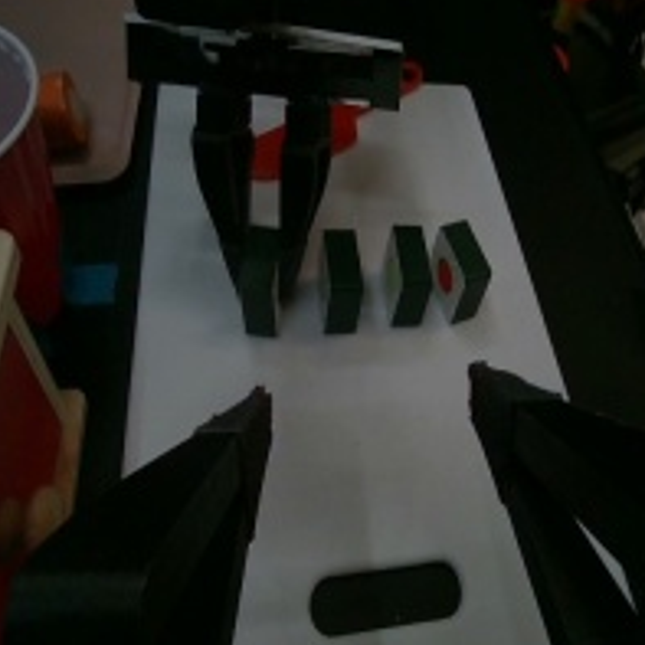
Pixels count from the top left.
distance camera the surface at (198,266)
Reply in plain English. The distance between the lens and the surface at (198,266) is 14.2 in.
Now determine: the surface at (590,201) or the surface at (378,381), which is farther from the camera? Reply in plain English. Ranking the surface at (590,201) and the surface at (378,381) by depth, the farther comes out as the surface at (590,201).
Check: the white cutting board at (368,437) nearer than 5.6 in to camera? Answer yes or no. No
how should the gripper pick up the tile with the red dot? close the fingers gently on two opposite sides and lift straight up so the tile next to it doesn't get knocked.
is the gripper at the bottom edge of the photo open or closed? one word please open
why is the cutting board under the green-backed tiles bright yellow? it's not yellow, it's white
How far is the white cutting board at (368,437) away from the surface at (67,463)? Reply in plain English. The straight-line distance between the white cutting board at (368,437) and the surface at (67,463) is 6.6 in.
